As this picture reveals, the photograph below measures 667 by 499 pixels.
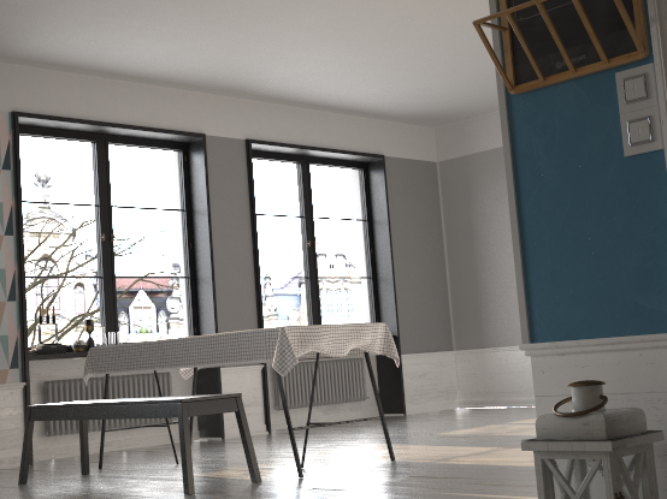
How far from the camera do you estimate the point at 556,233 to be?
3.37 m

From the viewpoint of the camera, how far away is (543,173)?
11.2 ft

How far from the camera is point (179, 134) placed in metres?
9.02

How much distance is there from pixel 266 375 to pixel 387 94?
282cm

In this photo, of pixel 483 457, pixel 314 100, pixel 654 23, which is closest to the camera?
pixel 654 23

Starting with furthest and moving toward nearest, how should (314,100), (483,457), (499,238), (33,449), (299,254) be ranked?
(299,254)
(499,238)
(314,100)
(33,449)
(483,457)

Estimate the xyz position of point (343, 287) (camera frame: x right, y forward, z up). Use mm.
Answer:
(516, 54462, -1964)

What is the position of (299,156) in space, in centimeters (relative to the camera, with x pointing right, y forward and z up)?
(-33, 1031, 90)

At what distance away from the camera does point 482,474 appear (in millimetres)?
5080

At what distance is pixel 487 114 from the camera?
36.2 ft

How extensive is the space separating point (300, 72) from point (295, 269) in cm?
4347

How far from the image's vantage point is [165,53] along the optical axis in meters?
8.05

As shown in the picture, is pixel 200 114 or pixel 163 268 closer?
pixel 200 114

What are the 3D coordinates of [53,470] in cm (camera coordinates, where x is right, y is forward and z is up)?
(-186, 704, -147)

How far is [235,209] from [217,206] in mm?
204

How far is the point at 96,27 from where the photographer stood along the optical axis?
7.32m

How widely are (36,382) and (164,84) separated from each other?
2.68m

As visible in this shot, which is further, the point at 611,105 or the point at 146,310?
the point at 146,310

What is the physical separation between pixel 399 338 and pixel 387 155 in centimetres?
187

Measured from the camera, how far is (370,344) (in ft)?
19.8

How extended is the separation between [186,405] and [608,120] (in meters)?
2.78

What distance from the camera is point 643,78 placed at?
315 centimetres

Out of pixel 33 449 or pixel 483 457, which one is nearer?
pixel 483 457
